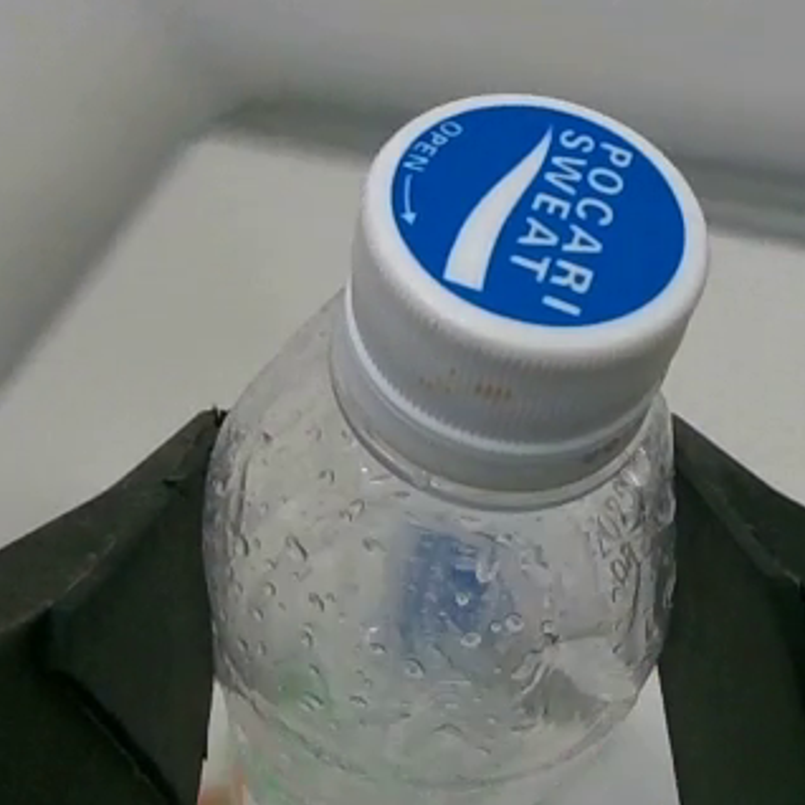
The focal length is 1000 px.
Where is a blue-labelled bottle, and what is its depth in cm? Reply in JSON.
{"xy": [436, 517], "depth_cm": 10.3}
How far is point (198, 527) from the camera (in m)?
0.120
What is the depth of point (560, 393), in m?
0.088
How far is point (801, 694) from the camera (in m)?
0.081
